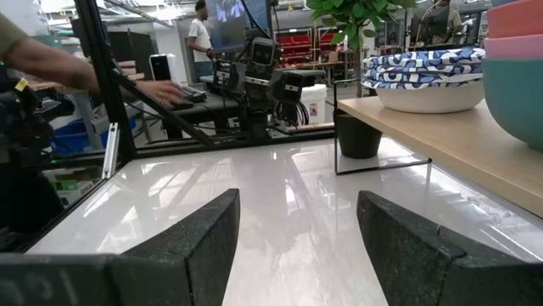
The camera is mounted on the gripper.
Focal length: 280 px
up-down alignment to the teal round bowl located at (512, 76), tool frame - 1.5 in up
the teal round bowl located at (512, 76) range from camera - 8.0 in
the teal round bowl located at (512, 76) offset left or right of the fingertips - 6.6 in right
